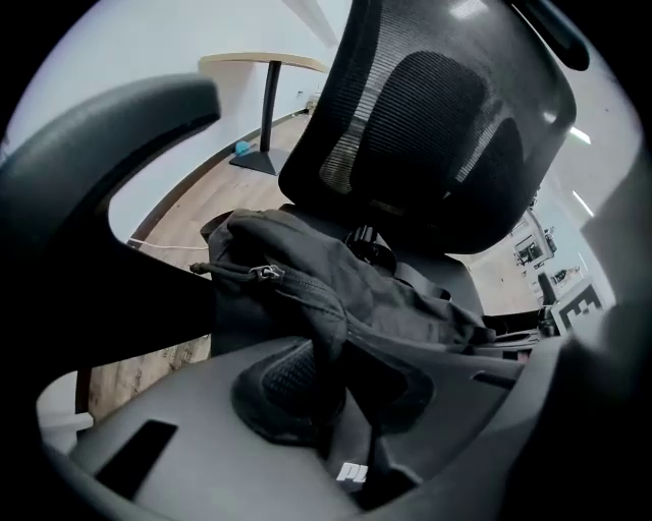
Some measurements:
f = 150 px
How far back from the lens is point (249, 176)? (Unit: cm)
87.4 centimeters

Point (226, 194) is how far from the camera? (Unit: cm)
75.9 centimeters

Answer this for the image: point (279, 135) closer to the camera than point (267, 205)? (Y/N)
N

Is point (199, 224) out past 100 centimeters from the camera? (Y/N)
N

